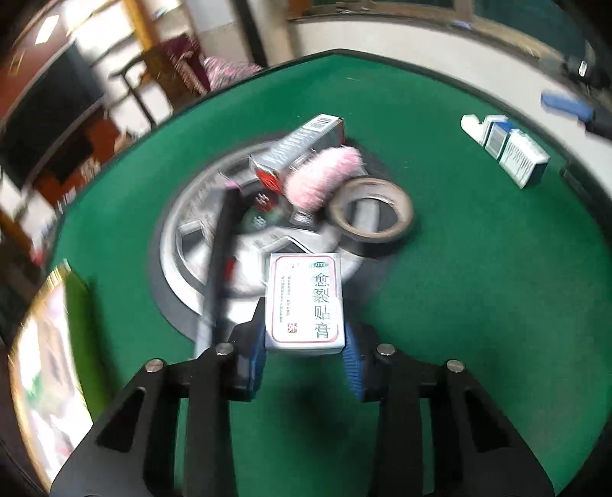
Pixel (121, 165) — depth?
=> The distance from the camera to pixel (121, 165) is 34.7cm.
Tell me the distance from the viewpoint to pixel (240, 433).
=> The z-distance from the camera to pixel (240, 433) is 10.0cm.
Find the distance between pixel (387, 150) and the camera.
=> From the viewpoint of this photo, pixel (387, 150) is 19.8cm away.
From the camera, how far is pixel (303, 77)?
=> In this image, the depth of pixel (303, 77) is roughly 36.1cm.
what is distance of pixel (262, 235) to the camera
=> The depth of pixel (262, 235) is 17.0cm.
